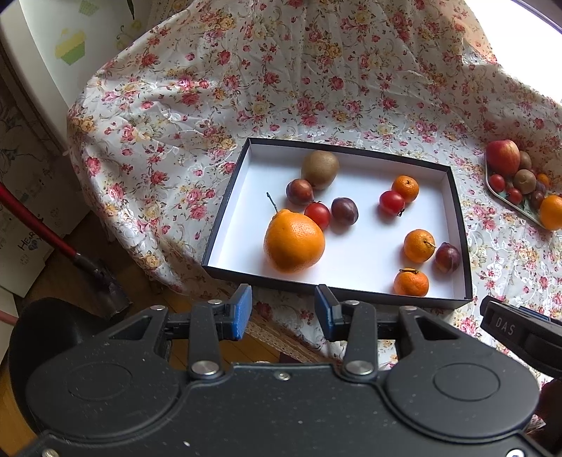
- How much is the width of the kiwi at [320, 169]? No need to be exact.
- It's about 5 centimeters across.
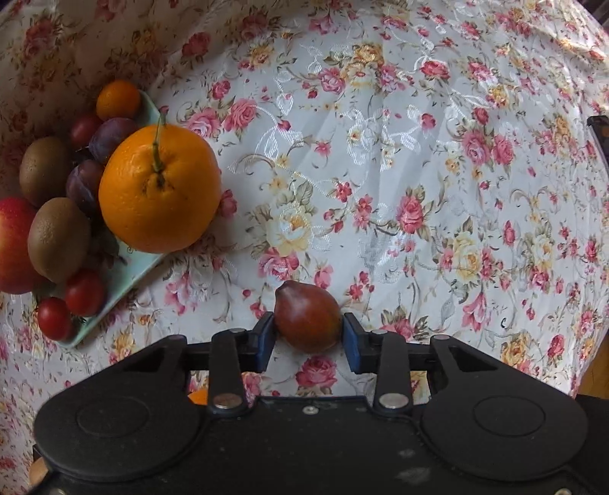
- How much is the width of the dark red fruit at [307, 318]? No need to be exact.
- It's about 3 centimeters across.
